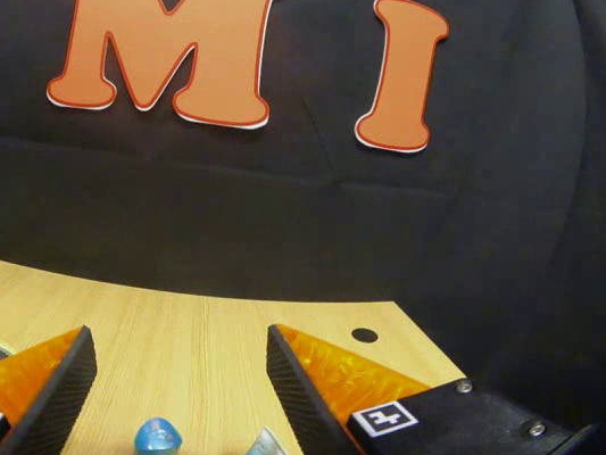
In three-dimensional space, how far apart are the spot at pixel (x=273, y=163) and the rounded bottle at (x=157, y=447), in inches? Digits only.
19.3
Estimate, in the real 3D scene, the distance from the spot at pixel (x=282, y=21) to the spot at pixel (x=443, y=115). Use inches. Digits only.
13.9
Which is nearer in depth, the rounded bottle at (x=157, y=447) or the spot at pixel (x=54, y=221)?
rounded bottle at (x=157, y=447)
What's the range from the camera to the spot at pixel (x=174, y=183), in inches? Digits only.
22.3
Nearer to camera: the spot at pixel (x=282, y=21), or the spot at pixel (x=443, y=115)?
spot at pixel (x=282, y=21)
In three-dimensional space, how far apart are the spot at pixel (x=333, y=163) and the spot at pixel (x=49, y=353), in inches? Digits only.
22.0
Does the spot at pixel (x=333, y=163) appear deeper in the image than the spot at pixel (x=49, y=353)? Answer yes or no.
yes
